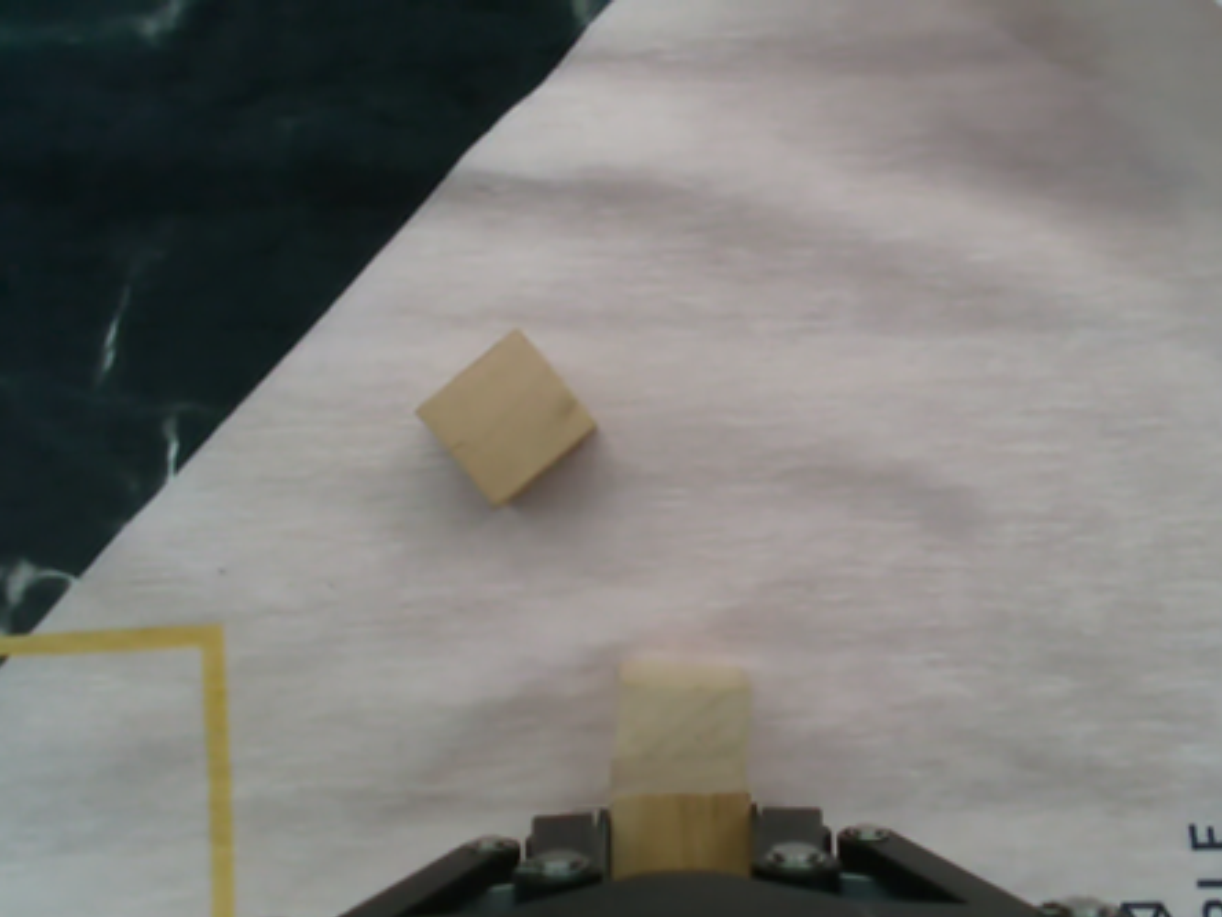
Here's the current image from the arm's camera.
Answer down or up: on screen, which way is the block at 510,422 from the cloth at 906,249?
down

Is the block at 510,422 narrow enough for the jaws at an opening of 1cm? Yes or no?
no

Which side of the image would the cloth at 906,249 move toward on its way to the block at 510,422, the left or the right?
left

